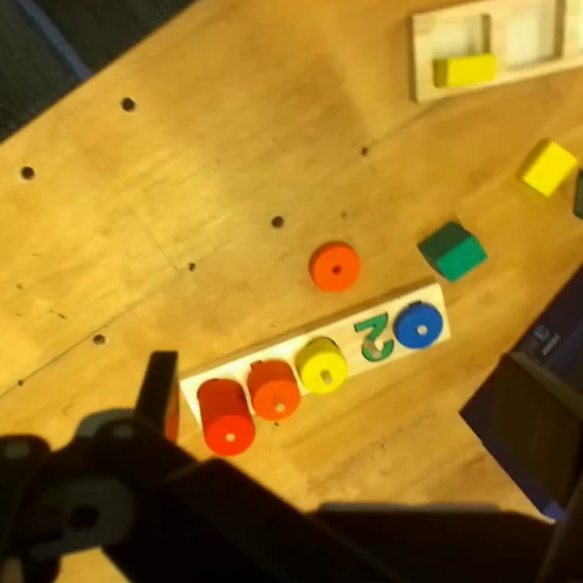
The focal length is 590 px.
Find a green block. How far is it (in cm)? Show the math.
Pixel: (455, 253)
Edge pixels: (437, 229), (468, 272)
Size in pixels = √((468 − 437)² + (272 − 229)²) = 53 px
True size ≈ 3.9 cm
Distance from the camera = focal length × true size ÷ size in pixels = 590 × 3.9 ÷ 53 = 43.4 cm
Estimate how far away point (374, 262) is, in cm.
45.3
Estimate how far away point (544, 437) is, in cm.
13.6
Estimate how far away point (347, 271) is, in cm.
44.2
